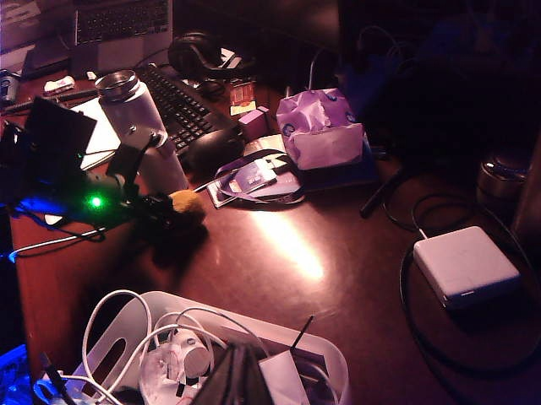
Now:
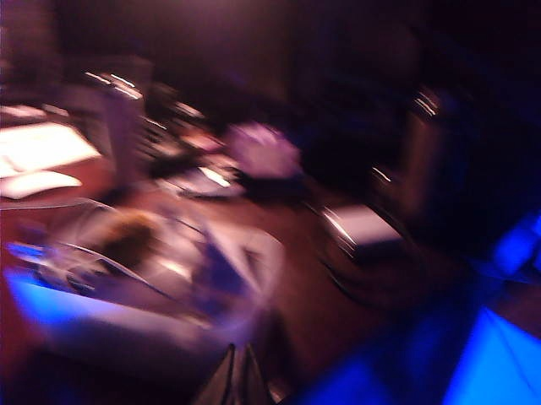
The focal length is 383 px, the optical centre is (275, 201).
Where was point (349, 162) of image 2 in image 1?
[435, 118]
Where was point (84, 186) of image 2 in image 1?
hidden
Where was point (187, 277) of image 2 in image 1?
out of view
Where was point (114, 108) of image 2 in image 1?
[124, 114]
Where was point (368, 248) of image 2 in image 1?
[472, 291]
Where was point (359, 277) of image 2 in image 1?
[462, 347]
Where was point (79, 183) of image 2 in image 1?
hidden
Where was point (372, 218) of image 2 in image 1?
[476, 241]
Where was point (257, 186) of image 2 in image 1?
[314, 176]
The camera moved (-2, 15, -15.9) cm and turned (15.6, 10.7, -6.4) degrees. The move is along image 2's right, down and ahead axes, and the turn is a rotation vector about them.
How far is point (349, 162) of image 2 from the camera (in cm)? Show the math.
In image 1: (435, 118)
Lens distortion: small
With the camera's turn undone = (435, 118) rotated by (-15.6, -10.7, 6.4) degrees = (356, 238)
Disparity in y = 238 - 162 = 76 px
Pixels from centre = 238 - 201 = 37 px
Depth = (focal length · move down - pixels from centre · move ahead) / disparity = (383 · 15 - 37 · (-15.9)) / 76 = (5745 - (-588.3)) / 76 = 6333.3 / 76 = 83.3 cm
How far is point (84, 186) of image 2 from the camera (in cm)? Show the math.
In image 1: hidden, so can't triangulate
Depth by eye ≈ 71.9 cm
